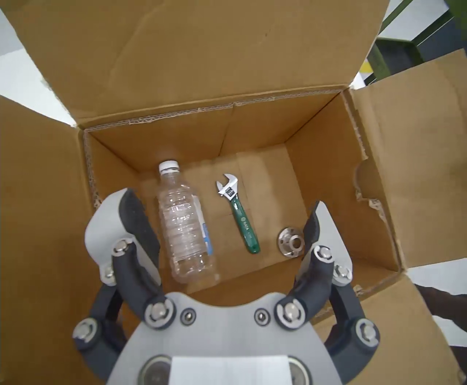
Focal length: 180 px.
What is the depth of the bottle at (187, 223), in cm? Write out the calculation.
Physical size ≈ 6.2 cm
Opposite edges: (162, 230), (203, 220)
Size in pixels = √((203 − 162)² + (230 − 220)²) = 42 px
Depth = focal length × physical size ÷ size in pixels = 180 × 6.2 ÷ 42 = 26.6 cm
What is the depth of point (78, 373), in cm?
8.6
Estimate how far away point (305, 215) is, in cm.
34.0
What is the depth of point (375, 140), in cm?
19.9
